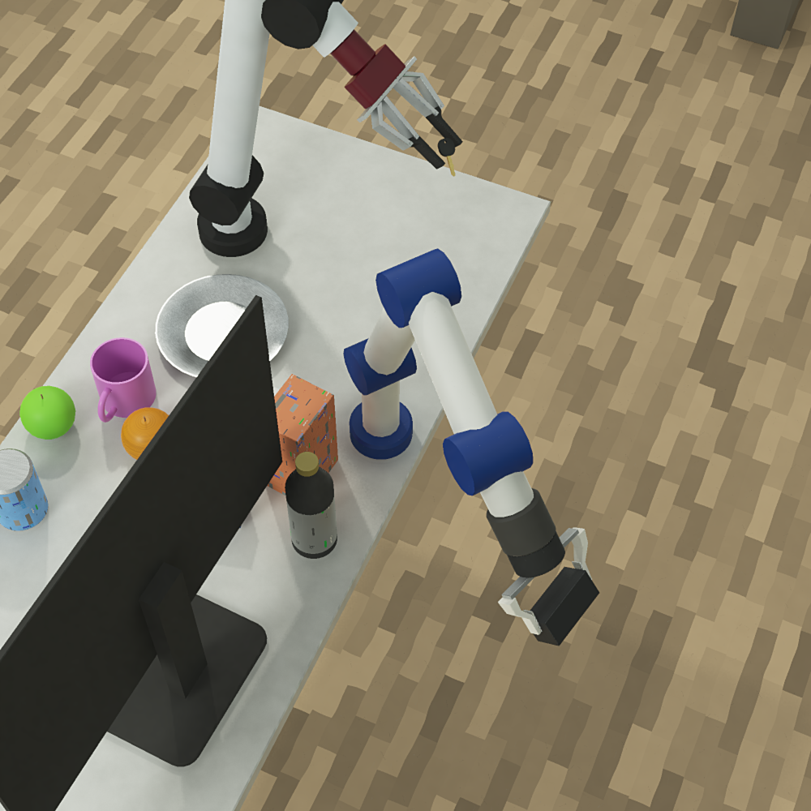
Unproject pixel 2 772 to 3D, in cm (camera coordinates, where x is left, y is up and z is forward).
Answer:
(42.3, -38.5, 147.9)

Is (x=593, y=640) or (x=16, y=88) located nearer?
(x=593, y=640)

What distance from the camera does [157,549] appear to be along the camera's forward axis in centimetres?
163.6

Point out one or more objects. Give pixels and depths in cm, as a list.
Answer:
- can (20, 491): 192.6 cm
- bottle (311, 508): 186.5 cm

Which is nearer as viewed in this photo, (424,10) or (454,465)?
(454,465)

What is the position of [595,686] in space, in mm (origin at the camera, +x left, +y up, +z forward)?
(-379, -560, 2807)

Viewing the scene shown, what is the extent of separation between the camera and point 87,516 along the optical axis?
6.623 feet

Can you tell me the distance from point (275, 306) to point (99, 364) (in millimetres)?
292

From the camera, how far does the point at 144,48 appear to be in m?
3.84

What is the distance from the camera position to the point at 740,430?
3151 millimetres

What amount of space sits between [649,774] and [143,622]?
4.469 feet

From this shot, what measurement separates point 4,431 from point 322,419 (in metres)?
1.43

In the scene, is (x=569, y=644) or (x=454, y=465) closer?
(x=454, y=465)

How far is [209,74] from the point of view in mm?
3782

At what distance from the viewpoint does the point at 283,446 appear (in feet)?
6.30

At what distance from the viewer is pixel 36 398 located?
2.04 m

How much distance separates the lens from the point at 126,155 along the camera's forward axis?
11.854 ft

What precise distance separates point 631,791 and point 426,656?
0.48 m
